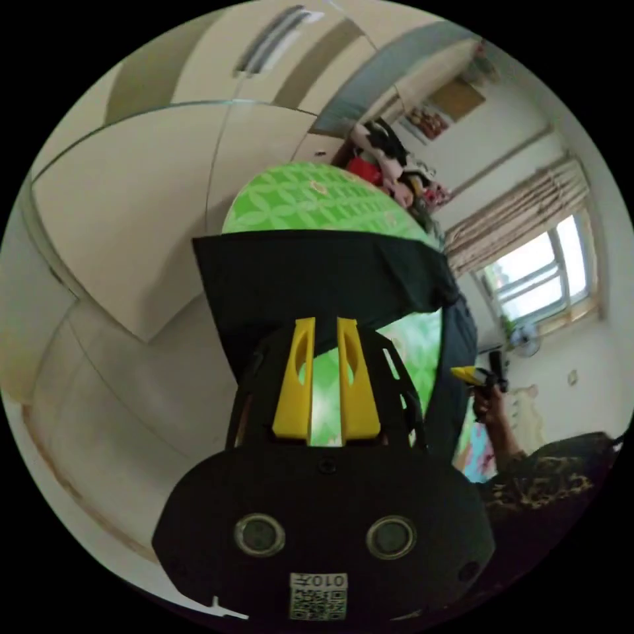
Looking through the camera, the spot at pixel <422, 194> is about 1.371 m away.
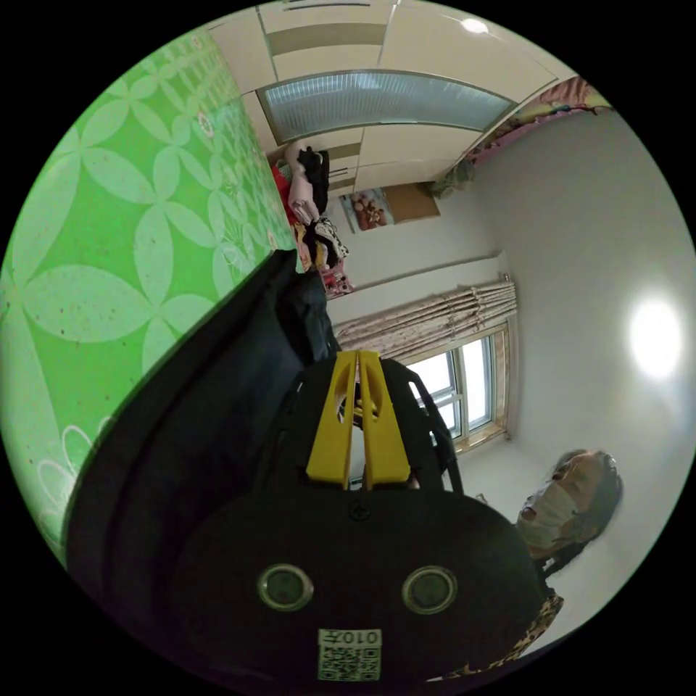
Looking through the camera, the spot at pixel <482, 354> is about 2.487 m away.
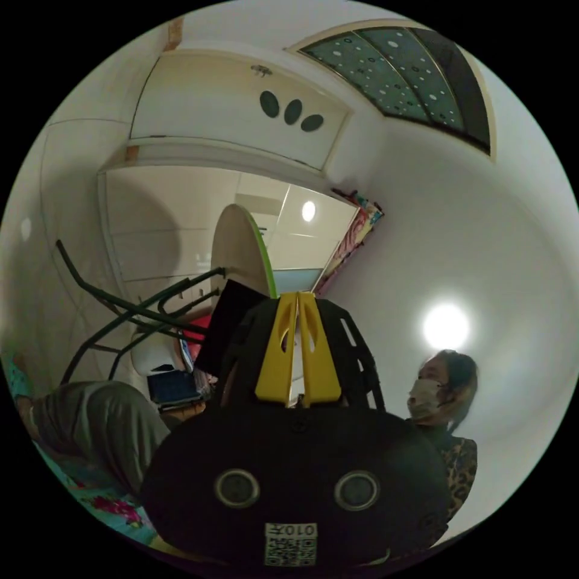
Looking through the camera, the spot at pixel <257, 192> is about 1.026 m away.
